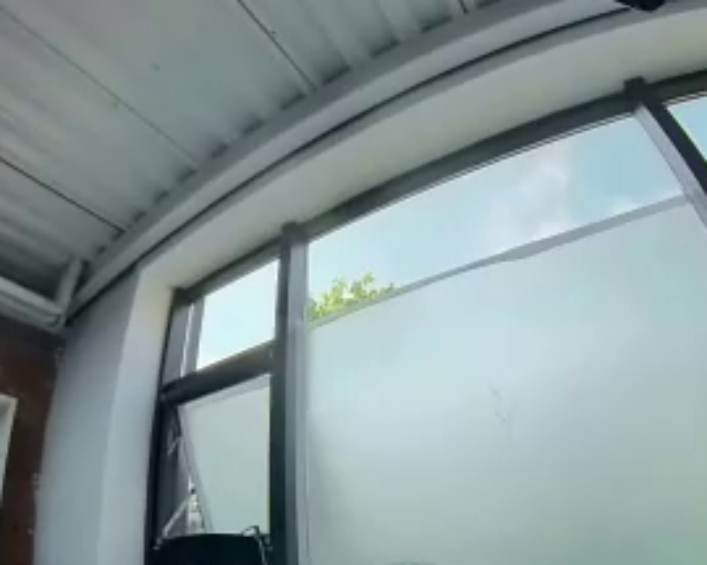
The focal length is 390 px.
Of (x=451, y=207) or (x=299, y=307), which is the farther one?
(x=299, y=307)

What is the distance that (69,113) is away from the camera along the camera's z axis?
1704mm

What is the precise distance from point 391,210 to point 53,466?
97.99 inches

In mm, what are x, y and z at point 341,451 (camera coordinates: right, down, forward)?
(-53, 614, 1354)

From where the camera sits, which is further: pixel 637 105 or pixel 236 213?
pixel 236 213

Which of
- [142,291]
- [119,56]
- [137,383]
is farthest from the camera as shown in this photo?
[142,291]

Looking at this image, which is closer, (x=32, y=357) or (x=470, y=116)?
(x=470, y=116)

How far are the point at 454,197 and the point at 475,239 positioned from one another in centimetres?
25.4

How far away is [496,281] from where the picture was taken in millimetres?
1334

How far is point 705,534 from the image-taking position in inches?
24.34

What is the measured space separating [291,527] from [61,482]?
1.62 meters

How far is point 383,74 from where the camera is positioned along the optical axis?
153.3 centimetres

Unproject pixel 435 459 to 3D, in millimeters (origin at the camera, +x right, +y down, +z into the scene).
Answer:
(258, 557, 1143)

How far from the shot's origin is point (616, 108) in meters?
1.37

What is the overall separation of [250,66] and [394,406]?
1.52m

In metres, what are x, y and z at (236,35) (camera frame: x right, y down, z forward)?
(-0.478, -1.012, 1.533)

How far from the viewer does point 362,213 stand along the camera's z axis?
1.87 metres

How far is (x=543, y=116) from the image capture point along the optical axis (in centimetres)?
151.8

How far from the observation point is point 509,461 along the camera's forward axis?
101.1 centimetres

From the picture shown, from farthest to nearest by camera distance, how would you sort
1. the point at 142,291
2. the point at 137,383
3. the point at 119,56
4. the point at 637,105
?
the point at 142,291 > the point at 137,383 > the point at 119,56 > the point at 637,105

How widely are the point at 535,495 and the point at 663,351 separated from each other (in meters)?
0.56

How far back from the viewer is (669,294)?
0.98m

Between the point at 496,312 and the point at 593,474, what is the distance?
61.0 centimetres
